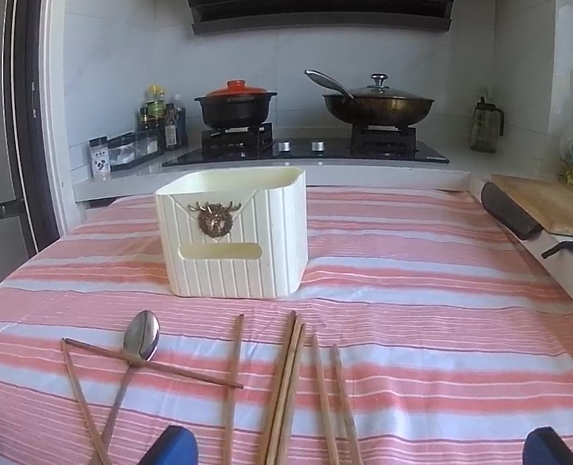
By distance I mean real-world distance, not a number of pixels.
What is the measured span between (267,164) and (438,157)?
1.455 feet

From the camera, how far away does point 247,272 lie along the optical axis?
1.411 ft

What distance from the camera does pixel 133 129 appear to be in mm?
1320

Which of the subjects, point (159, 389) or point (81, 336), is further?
point (81, 336)

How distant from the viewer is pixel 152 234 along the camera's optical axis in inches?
26.42

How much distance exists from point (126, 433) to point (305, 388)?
0.15m

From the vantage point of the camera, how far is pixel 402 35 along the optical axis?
1.26 metres

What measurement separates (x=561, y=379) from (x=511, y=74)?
1.13m

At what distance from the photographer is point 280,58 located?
135.6 cm

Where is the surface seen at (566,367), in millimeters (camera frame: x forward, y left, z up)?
(276, -252, -114)

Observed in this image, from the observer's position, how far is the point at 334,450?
23.0 cm

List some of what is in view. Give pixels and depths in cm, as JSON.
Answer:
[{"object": "cream utensil box", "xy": [233, 233], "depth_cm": 41.6}, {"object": "wooden board", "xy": [565, 207], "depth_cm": 51.1}]

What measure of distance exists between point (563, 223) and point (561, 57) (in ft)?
2.12

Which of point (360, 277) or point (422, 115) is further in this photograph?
point (422, 115)

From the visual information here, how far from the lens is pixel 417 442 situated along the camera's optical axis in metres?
0.23

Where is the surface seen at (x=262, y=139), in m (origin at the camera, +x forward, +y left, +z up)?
(1.187, 0.080, 0.284)

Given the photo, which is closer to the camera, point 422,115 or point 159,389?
point 159,389

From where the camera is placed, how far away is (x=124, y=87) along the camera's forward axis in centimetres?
122.4
